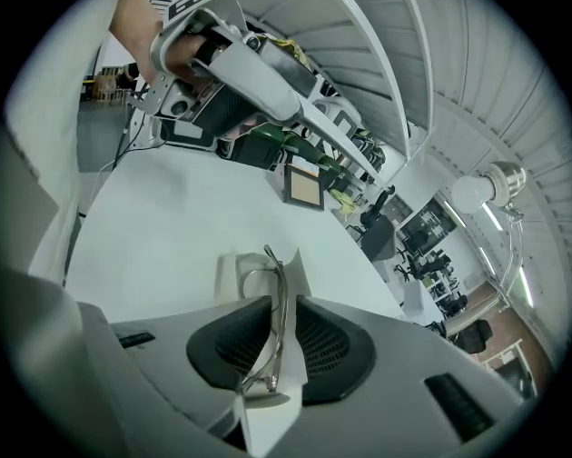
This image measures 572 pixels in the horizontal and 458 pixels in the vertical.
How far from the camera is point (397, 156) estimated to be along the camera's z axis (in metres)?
1.21

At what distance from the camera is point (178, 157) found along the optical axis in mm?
258

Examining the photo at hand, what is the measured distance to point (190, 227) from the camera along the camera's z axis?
0.17 m

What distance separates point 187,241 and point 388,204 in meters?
4.60

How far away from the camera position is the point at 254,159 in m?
0.63

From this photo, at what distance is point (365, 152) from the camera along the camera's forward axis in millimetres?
958

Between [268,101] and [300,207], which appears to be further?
[300,207]

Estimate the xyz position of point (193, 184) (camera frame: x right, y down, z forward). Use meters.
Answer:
(-0.178, -0.085, 0.230)

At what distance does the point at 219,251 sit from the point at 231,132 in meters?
0.15

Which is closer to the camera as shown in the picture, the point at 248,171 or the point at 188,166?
the point at 188,166

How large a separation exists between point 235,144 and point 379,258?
1275 millimetres

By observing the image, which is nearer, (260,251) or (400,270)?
(260,251)

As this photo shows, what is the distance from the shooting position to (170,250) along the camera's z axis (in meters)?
0.14

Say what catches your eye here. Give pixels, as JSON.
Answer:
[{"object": "open glasses case", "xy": [232, 274]}]

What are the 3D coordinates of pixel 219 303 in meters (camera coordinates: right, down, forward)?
(-0.073, 0.081, 0.131)

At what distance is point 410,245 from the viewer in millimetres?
3024

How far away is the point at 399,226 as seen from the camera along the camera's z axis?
3.42 metres

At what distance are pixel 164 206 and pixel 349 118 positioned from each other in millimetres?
1030
